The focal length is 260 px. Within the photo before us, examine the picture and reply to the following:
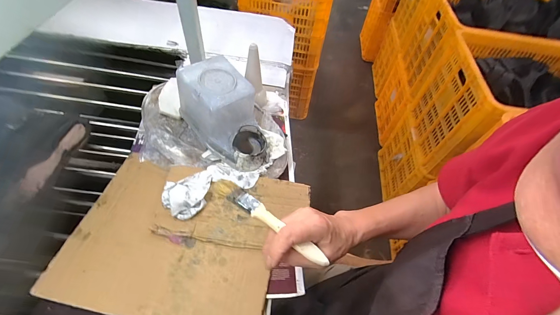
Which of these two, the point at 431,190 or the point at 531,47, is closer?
the point at 431,190

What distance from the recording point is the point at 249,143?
20.46 inches

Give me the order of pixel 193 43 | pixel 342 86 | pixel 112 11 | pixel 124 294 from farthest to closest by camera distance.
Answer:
pixel 342 86
pixel 112 11
pixel 193 43
pixel 124 294

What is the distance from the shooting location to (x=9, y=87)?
601mm

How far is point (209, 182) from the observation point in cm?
45.7

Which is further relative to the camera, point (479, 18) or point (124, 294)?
point (479, 18)

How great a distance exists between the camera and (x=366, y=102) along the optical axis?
1.690 metres

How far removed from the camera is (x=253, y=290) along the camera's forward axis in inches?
15.36

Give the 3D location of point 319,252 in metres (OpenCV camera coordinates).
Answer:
(0.045, 0.108, 0.299)

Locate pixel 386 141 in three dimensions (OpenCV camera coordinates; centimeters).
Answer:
(59.7, -8.8, 146.5)

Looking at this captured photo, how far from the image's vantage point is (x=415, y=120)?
1140 mm

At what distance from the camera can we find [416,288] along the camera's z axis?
0.220 m

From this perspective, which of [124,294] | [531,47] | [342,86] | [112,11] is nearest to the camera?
[124,294]

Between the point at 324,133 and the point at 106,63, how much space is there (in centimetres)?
111.4

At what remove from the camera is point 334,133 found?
1.565 m

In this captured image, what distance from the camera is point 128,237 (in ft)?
1.366

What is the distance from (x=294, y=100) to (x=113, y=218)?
121.0 cm

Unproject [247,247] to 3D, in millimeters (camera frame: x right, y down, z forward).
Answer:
(-52, 145, 423)

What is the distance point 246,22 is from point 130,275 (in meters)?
0.767

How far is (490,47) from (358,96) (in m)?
0.790

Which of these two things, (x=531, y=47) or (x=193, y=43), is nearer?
(x=193, y=43)

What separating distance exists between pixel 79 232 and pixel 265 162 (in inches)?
12.84

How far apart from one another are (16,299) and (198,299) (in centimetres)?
30.2
